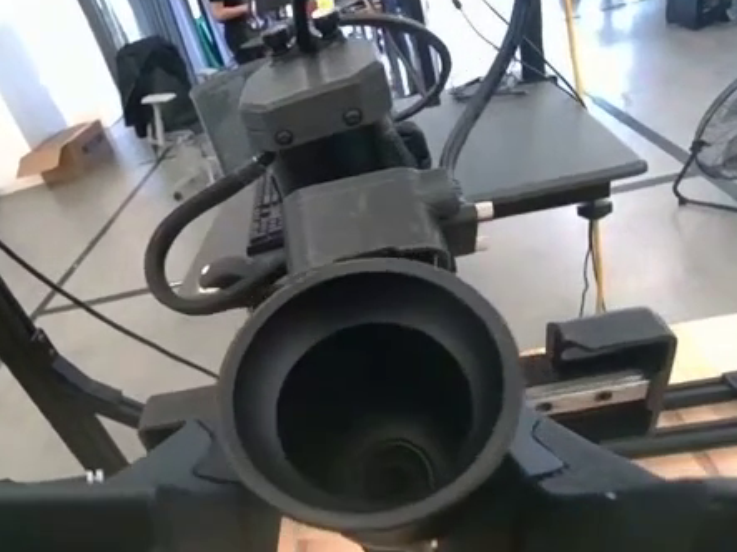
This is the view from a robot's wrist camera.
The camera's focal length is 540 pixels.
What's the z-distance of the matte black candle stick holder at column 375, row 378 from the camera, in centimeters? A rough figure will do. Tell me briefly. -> Close to 9 cm.
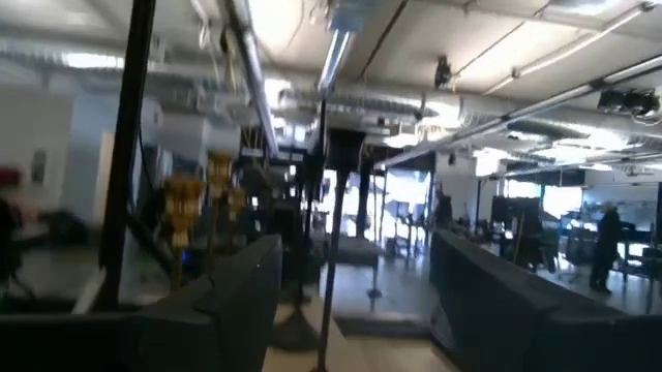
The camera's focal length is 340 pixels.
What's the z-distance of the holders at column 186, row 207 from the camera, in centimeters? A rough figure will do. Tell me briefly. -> Close to 22 cm.
